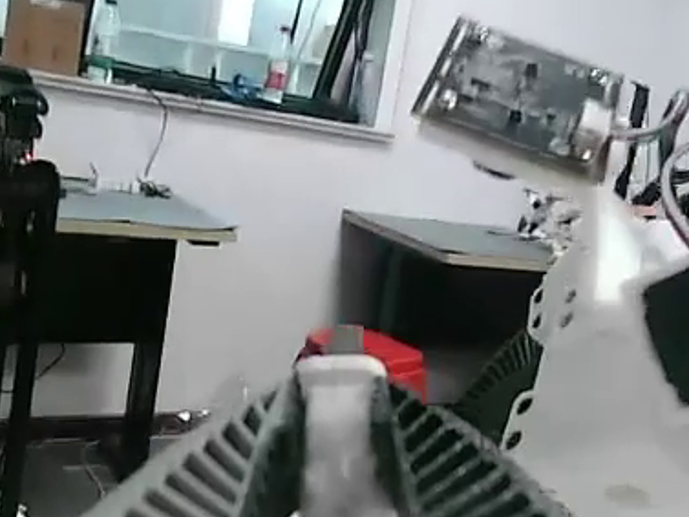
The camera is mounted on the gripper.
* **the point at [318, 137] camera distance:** 221 cm
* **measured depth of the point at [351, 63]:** 230 cm
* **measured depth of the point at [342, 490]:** 11 cm
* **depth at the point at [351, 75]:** 231 cm
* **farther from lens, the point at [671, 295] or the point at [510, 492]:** The point at [671, 295]
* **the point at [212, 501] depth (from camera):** 9 cm
